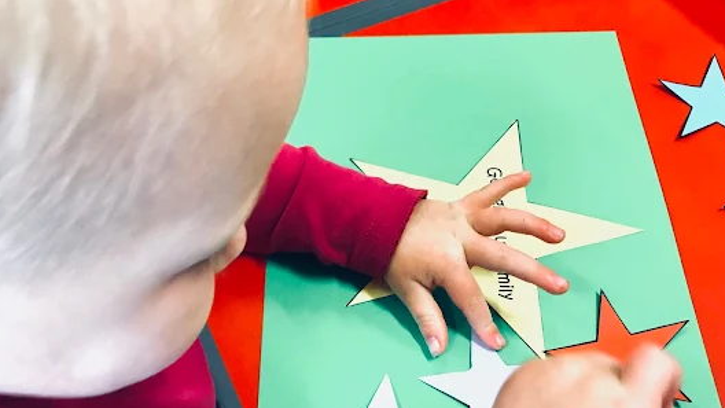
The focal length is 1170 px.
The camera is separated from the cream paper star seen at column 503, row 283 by 26.4 in.
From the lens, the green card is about 28.5 in away.
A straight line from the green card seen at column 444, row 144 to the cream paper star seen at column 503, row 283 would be 4.2 in long.
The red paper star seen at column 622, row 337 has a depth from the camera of 25.6 in.
